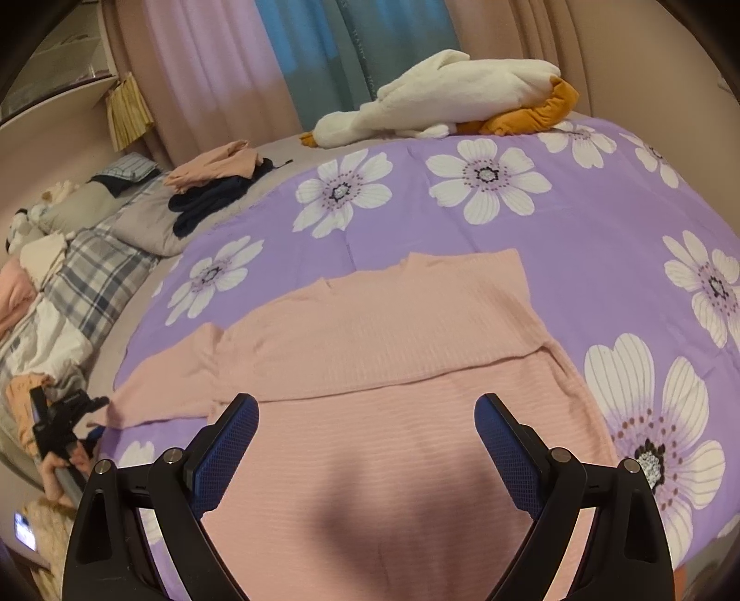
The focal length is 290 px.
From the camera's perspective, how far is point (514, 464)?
74 millimetres

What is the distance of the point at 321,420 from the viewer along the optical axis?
24.1 centimetres

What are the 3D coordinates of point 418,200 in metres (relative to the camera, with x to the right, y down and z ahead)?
(0.085, -0.203, 0.460)

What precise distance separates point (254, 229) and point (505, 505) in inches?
26.75

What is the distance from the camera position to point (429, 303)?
30.1cm

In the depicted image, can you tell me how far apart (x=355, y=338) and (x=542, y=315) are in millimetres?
199

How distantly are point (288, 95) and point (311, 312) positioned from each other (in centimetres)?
130.4

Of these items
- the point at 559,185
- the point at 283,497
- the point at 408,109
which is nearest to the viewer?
the point at 283,497

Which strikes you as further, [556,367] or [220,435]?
[556,367]

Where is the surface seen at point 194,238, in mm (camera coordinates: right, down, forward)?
(-496, -226, 681)

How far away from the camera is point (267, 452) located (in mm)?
229

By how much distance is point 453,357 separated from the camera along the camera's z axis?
0.806ft

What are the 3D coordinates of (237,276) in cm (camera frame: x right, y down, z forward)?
(-24.6, -7.7, 49.1)

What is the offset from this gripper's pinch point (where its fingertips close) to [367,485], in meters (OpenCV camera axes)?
(-0.003, 0.090, 0.060)

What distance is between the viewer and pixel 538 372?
210 millimetres

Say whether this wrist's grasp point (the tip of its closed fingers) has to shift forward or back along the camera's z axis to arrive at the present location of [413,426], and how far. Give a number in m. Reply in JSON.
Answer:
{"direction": "forward", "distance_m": 0.086}

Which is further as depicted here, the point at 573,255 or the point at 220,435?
the point at 573,255

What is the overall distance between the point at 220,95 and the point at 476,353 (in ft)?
5.278

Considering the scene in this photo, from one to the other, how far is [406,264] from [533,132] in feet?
1.614

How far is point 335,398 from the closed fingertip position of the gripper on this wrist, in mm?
135

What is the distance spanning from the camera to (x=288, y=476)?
20.8 centimetres

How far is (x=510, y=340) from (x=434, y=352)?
0.237 ft

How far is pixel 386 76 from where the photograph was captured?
3.095ft

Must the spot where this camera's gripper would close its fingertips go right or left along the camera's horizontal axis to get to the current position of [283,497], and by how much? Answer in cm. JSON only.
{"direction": "left", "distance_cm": 7.2}

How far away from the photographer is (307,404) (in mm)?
256

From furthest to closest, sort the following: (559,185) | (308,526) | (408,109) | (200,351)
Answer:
(408,109), (559,185), (200,351), (308,526)

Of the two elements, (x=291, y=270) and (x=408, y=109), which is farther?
(x=408, y=109)
